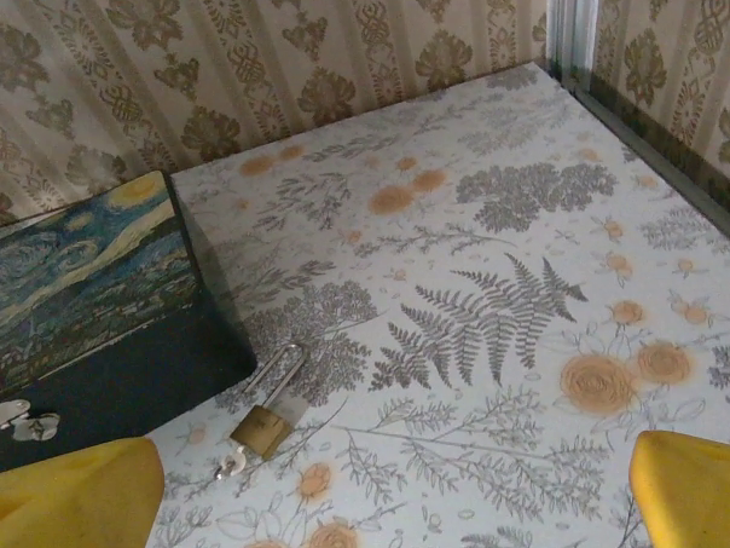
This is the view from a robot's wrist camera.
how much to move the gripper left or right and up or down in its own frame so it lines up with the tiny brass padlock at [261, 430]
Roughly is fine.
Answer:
Left by 8 cm and down by 13 cm
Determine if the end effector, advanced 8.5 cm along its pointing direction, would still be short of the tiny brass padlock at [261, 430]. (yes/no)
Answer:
Yes
